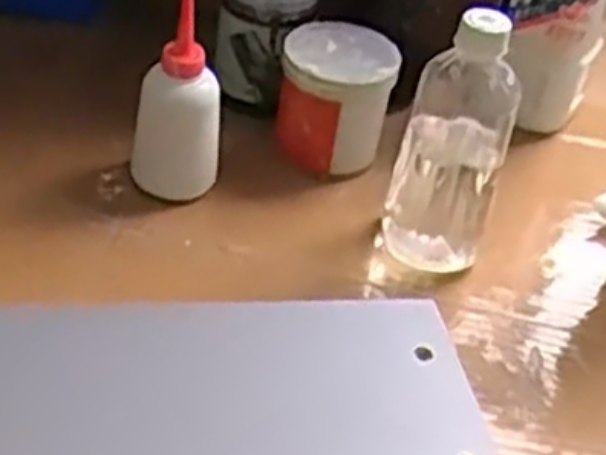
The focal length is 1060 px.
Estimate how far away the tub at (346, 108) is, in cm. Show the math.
Opposite edges: (338, 21), (338, 176)
True size ~ 11.6 cm
Size in pixels = 176 - 21 = 155 px
Distance = focal length * true size / size in pixels = 1060 * 11.6 / 155 = 79.3 cm
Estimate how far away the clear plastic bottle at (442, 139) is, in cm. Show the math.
Opposite edges: (493, 9), (418, 270)
True size ~ 17.7 cm
Size in pixels = sqrt((493 - 418)**2 + (270 - 9)**2) = 272 px
Distance = focal length * true size / size in pixels = 1060 * 17.7 / 272 = 69.0 cm
